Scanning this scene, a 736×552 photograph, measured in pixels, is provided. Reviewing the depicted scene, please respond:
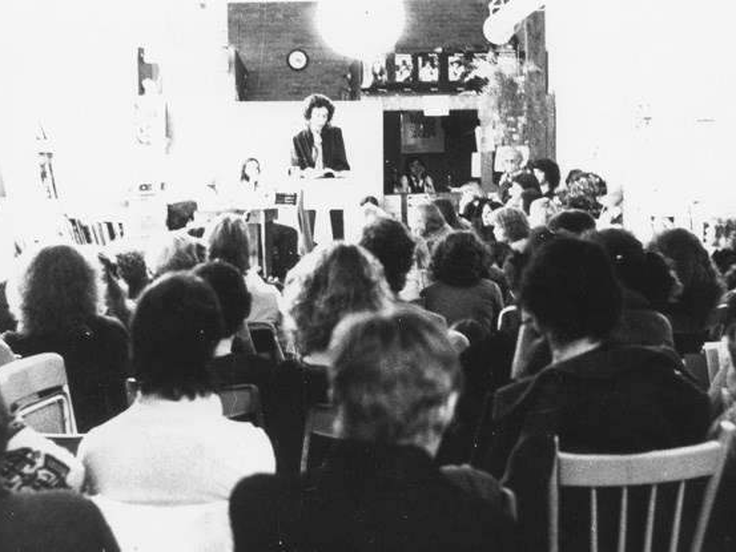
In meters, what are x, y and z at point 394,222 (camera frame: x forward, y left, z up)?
(4.23, -0.11, 0.22)

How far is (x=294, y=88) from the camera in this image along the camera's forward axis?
1417cm

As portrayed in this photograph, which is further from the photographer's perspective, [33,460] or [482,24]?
[482,24]

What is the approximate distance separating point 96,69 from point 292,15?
6.30 m

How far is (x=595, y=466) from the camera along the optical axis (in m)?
1.93

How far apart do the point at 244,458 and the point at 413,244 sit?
2.27 meters

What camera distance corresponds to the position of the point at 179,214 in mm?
8530

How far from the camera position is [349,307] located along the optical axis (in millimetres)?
3112

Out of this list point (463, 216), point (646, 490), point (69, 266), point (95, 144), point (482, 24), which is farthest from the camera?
point (482, 24)

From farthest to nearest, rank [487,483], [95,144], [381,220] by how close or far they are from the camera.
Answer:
[95,144]
[381,220]
[487,483]

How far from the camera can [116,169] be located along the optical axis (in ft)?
28.3

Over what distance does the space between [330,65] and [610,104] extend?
5091mm

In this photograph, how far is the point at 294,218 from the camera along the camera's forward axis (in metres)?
8.57

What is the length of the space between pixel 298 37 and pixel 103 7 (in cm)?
608

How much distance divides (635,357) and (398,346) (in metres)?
0.83

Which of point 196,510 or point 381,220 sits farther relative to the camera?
point 381,220

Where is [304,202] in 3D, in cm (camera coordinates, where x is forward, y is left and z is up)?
(763, 47, 54)

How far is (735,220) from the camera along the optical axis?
5.67m

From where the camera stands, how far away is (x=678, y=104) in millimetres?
7822

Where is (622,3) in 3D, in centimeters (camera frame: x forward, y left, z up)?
(951, -232, 249)

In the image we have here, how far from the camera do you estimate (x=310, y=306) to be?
3.11 m

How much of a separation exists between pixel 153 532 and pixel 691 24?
659 cm

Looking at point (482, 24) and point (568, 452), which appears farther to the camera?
point (482, 24)
